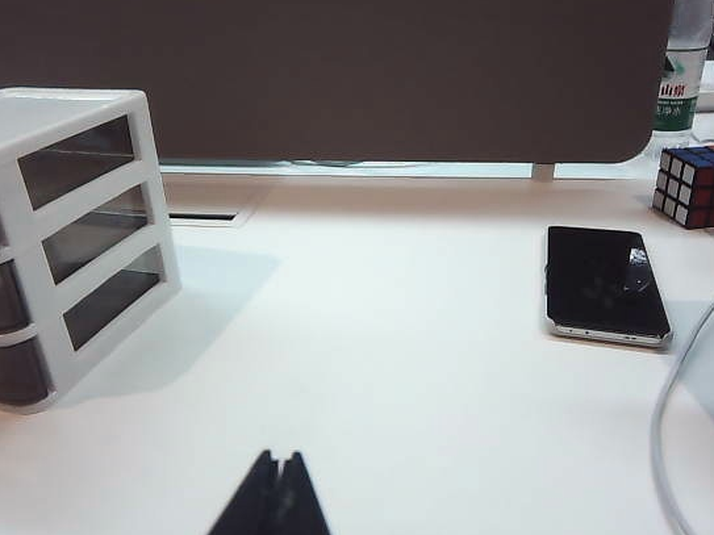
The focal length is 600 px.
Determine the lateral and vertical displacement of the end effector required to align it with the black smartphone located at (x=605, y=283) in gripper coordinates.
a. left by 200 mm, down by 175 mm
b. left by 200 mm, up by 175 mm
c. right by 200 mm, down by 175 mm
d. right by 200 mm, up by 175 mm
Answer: c. right by 200 mm, down by 175 mm
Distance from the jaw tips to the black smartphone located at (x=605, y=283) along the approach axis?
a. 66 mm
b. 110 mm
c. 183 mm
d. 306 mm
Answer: d. 306 mm
